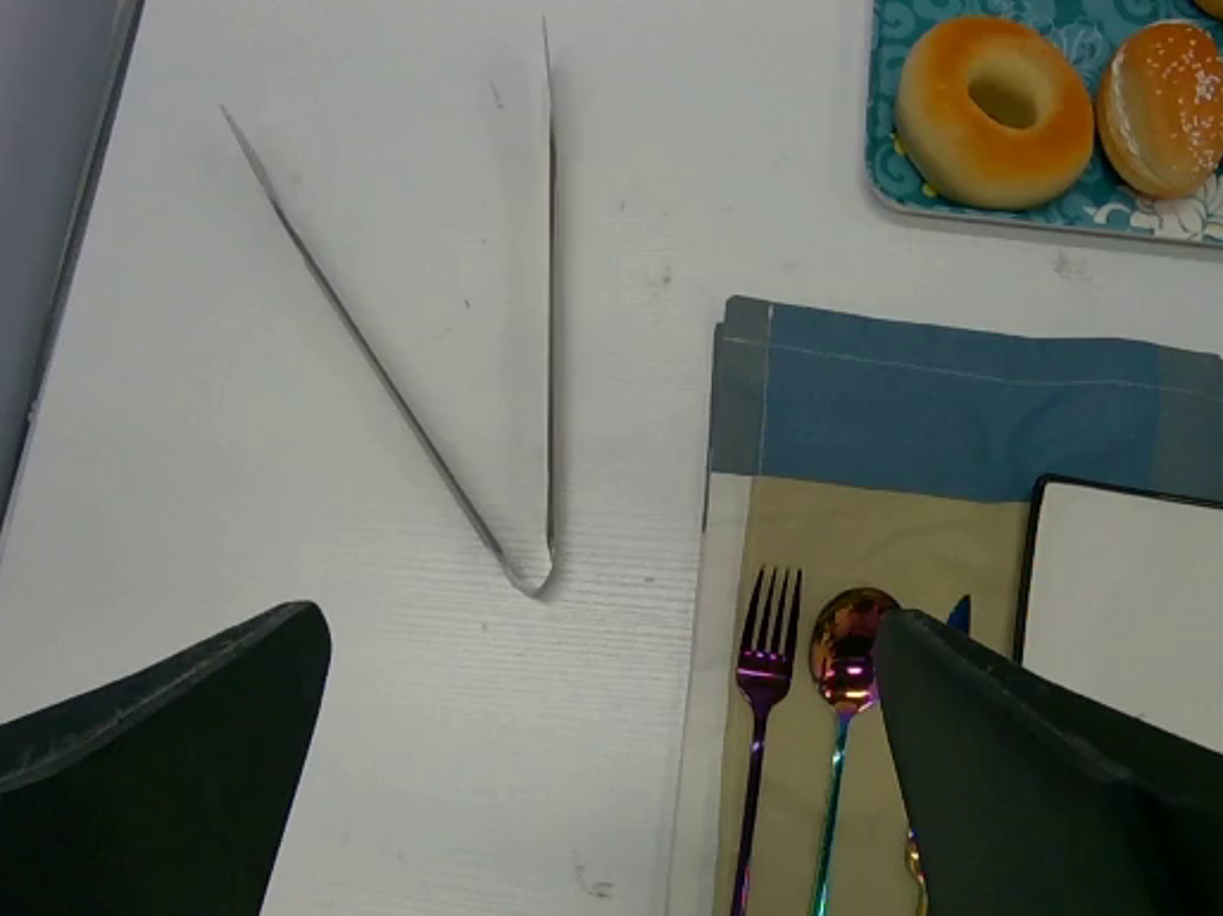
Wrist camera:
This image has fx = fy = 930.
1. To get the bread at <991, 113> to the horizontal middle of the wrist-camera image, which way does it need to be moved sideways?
left
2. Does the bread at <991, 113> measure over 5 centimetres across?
yes
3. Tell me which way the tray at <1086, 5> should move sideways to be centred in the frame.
left
